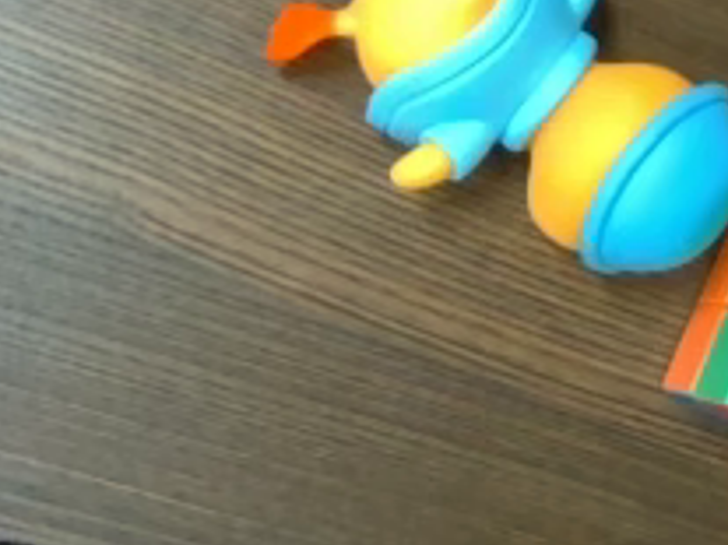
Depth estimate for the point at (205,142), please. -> 295 mm.
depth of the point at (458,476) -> 295 mm.
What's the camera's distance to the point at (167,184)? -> 294 mm.
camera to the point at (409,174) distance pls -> 272 mm.
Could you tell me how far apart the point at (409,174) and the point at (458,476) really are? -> 79 mm.
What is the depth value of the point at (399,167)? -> 273 mm.
